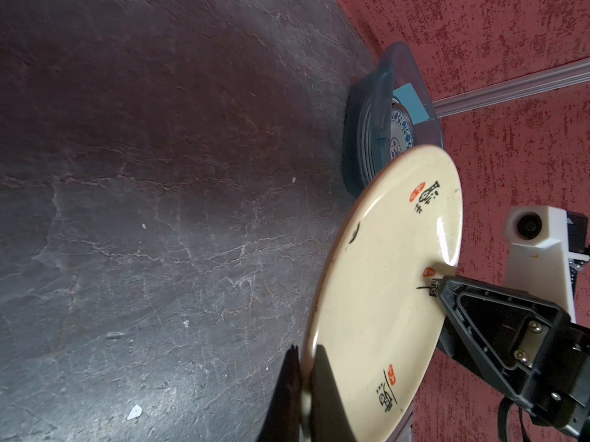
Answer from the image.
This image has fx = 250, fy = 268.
- the spot at (339, 240) depth from viewpoint: 8 cm
- the spot at (546, 122) behind the spot at (92, 119) (depth): 38 cm
- dist the spot at (92, 119) to the spot at (308, 424): 20 cm
